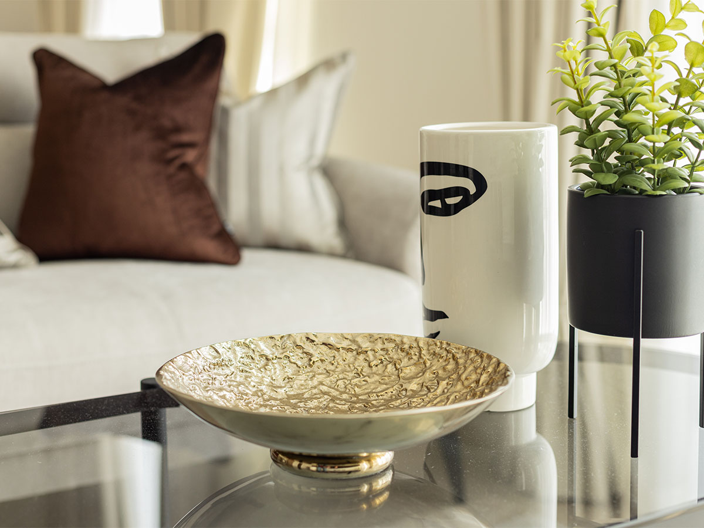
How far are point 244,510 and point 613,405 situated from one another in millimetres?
437

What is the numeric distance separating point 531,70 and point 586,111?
149 cm

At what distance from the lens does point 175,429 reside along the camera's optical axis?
30.8 inches

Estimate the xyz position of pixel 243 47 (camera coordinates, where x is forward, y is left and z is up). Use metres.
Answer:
(3.42, 0.49, 0.99)

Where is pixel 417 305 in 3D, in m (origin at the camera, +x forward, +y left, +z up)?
(1.56, -0.14, -0.09)

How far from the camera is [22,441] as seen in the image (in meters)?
0.75

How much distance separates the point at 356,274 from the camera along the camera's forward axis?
5.08 feet

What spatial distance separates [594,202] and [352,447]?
1.09 feet

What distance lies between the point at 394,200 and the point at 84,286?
26.6 inches

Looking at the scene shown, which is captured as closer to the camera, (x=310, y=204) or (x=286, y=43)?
(x=310, y=204)

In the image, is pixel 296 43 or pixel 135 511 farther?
pixel 296 43

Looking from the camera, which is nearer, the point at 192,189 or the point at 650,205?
the point at 650,205

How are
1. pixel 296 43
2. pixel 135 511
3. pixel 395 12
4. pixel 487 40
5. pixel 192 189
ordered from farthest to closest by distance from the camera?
pixel 296 43 > pixel 395 12 > pixel 487 40 > pixel 192 189 > pixel 135 511

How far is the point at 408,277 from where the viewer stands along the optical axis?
5.27 ft

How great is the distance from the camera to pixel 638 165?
70 centimetres

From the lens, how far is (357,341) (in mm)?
795

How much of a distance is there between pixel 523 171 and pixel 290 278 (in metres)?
0.80

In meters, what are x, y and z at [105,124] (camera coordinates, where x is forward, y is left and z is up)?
(1.59, 0.52, 0.30)

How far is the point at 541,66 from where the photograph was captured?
2066 mm

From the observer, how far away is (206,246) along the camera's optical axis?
5.15 feet

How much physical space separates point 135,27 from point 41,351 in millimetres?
2709

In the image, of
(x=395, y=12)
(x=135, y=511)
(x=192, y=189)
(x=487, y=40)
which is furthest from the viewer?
(x=395, y=12)

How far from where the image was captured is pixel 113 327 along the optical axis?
1271mm
